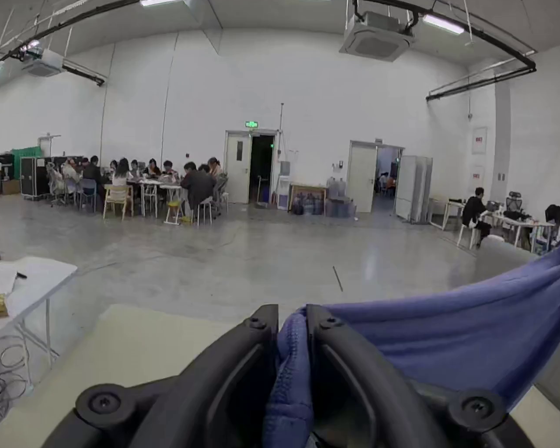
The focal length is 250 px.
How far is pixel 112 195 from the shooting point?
431.9 cm

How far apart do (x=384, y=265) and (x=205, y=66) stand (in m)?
7.014

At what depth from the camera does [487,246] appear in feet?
3.322

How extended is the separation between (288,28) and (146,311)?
25.489ft

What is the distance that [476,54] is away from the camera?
184.13 inches

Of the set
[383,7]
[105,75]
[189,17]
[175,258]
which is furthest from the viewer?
[105,75]

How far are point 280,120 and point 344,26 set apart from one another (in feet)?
11.132

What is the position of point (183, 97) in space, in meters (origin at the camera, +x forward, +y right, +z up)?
(6.368, -2.917, 3.674)

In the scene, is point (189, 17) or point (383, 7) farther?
point (189, 17)

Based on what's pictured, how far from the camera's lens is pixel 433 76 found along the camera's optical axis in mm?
6016

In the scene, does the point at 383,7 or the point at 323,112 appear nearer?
the point at 383,7

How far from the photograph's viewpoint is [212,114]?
6.514 m

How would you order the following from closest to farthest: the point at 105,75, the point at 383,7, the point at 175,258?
the point at 175,258
the point at 383,7
the point at 105,75

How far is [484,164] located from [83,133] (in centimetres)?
1325.2

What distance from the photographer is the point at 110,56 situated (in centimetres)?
587.6

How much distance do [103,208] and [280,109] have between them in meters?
5.291

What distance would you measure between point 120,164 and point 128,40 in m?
5.471

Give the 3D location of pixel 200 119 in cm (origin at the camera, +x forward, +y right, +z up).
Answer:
(654.5, -233.3, 300.0)

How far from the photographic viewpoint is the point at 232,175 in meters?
7.019

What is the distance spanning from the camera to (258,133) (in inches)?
262.71

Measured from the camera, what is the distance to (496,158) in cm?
526.0

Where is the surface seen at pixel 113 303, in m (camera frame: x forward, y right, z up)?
(1.886, -1.516, -0.750)
